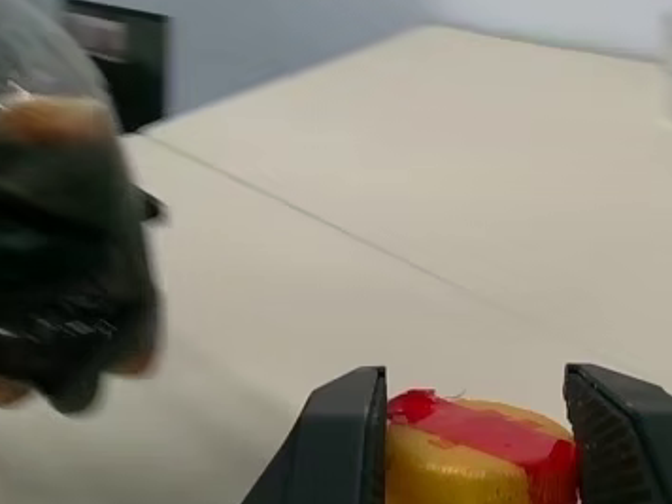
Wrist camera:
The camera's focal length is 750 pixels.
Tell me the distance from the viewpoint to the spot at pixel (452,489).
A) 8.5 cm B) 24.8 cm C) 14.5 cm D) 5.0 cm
A) 8.5 cm
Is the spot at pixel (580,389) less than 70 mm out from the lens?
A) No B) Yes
A) No
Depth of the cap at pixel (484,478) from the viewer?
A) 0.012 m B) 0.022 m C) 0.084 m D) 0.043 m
C) 0.084 m
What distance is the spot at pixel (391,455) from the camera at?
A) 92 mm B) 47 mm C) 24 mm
A) 92 mm
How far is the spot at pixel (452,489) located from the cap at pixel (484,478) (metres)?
0.004 m.
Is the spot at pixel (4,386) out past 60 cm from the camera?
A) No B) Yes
A) No
